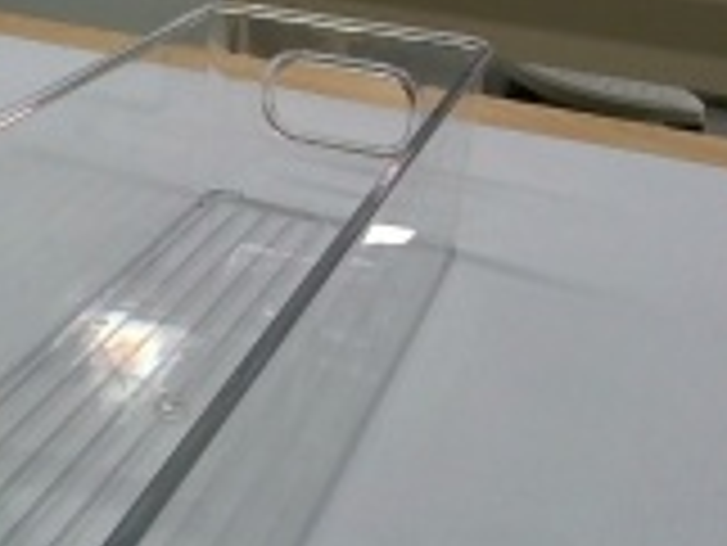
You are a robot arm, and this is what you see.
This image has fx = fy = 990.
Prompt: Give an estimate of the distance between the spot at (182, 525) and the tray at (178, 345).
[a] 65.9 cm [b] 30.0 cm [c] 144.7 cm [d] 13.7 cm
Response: [d] 13.7 cm

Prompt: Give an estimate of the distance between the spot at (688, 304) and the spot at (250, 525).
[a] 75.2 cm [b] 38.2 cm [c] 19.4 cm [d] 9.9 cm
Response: [c] 19.4 cm

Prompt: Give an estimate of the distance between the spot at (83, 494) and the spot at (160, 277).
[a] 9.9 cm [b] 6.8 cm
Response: [a] 9.9 cm

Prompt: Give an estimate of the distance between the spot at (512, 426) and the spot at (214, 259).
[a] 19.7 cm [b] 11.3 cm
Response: [b] 11.3 cm

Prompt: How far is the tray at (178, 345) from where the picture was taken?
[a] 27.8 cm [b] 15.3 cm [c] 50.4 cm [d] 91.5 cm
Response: [a] 27.8 cm

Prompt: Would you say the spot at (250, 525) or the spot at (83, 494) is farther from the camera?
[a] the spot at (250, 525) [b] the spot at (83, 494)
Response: [b] the spot at (83, 494)

